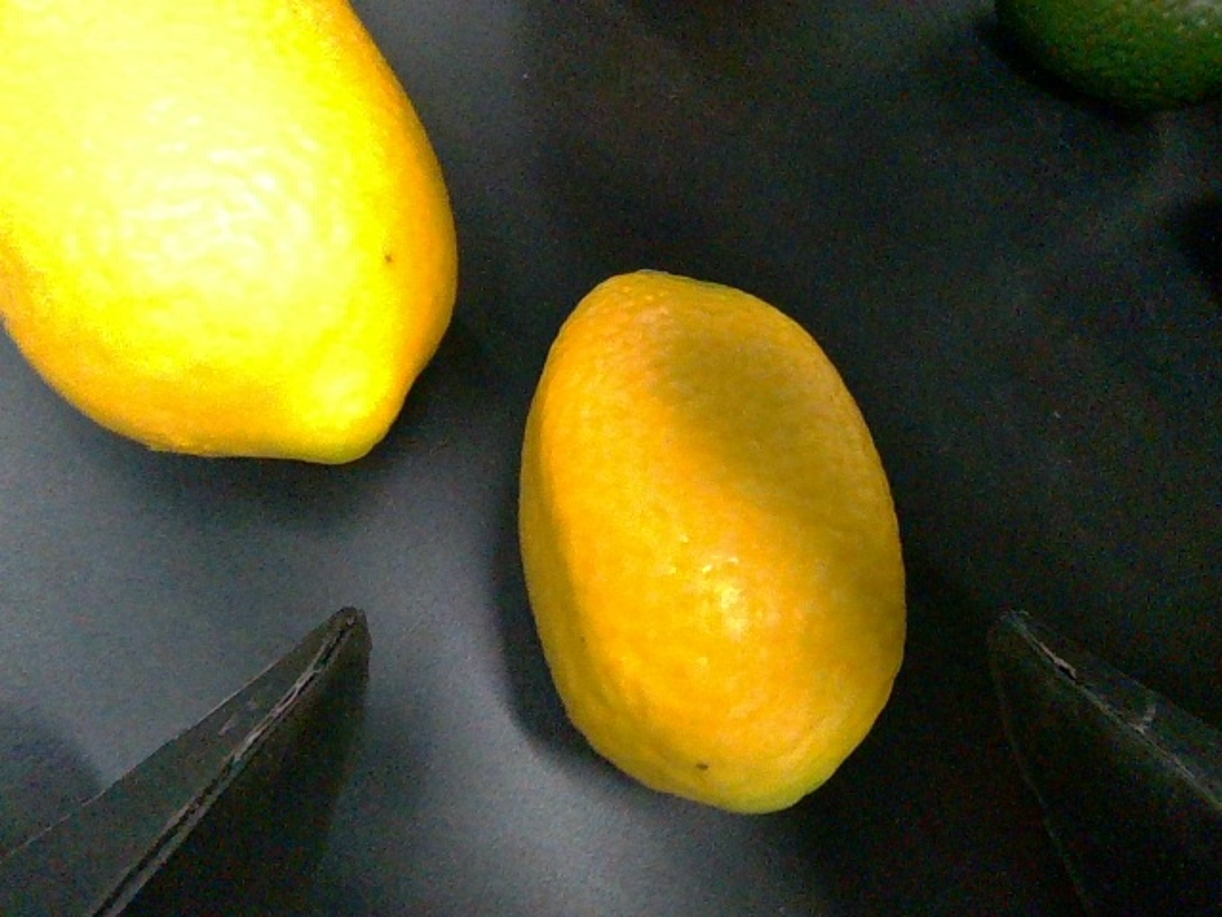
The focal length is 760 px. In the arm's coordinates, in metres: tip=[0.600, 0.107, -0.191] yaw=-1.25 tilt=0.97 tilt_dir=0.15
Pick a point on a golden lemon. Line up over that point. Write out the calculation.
Golden lemon: pixel (716, 545)
Going straight down, the gripper lands at: (671, 638)
Gap right in the picture ≈ 0.000 m
Gap up in the picture ≈ 0.009 m
Picture right, in the arm's axes = (cos(yaw), sin(yaw)) = (cos(-1.25), sin(-1.25)) = (0.315, -0.949)
Picture up, in the arm's axes = (-sin(yaw), cos(yaw)) = (0.949, 0.315)
Move = gap right × picture right + gap up × picture up = 0.000 × (0.315, -0.949) + 0.009 × (0.949, 0.315) = (0.009, 0.003) m
New position = tip + move = (0.600, 0.107) + (0.009, 0.003) = (0.609, 0.110) m
Distance to move = √(0.009² + 0.003²) = 0.009 m
Lined up to begin with (within 0.02 m)? 0.009 < 0.02, so yes
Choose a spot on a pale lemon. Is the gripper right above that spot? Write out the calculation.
Pale lemon: pixel (212, 213)
Going straight down, the gripper lands at: (671, 638)
Gap right in the picture ≈ -0.061 m
Gap up in the picture ≈ 0.040 m
Picture right, in the arm's axes = (cos(yaw), sin(yaw)) = (cos(-1.25), sin(-1.25)) = (0.315, -0.949)
Picture up, in the arm's axes = (-sin(yaw), cos(yaw)) = (0.949, 0.315)
Move = gap right × picture right + gap up × picture up = -0.061 × (0.315, -0.949) + 0.040 × (0.949, 0.315) = (0.019, 0.070) m
New position = tip + move = (0.600, 0.107) + (0.019, 0.070) = (0.619, 0.177) m
Distance to move = √(0.019² + 0.070²) = 0.073 m
Lined up (within 0.02 m)? 0.073 ≥ 0.02, so no
